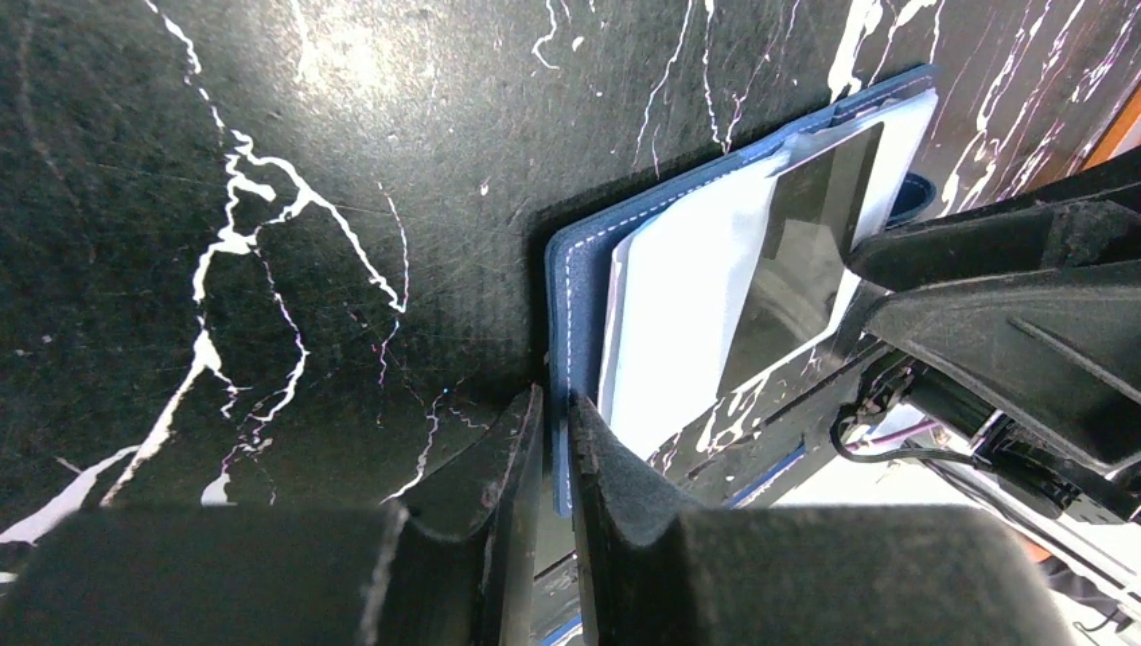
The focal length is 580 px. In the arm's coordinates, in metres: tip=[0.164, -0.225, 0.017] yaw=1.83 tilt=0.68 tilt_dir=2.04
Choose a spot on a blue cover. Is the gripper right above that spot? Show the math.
Blue cover: at (580, 248)
Going straight down, the gripper lands at: (550, 397)
Gap right in the image ≈ 0.006 m
Gap up in the image ≈ 0.045 m
Image right, in the arm's axes = (cos(yaw), sin(yaw)) = (cos(1.83), sin(1.83)) = (-0.256, 0.967)
Image up, in the arm's axes = (-sin(yaw), cos(yaw)) = (-0.967, -0.256)
Move = gap right · image right + gap up · image up = 0.006 · (-0.256, 0.967) + 0.045 · (-0.967, -0.256) = (-0.045, -0.006) m
Target = tip + move = (0.164, -0.225) + (-0.045, -0.006) = (0.119, -0.231) m
Distance to move = √((-0.045)² + (-0.006)²) = 0.045 m
Lined up (within 0.02 m)? 0.045 ≥ 0.02, so no
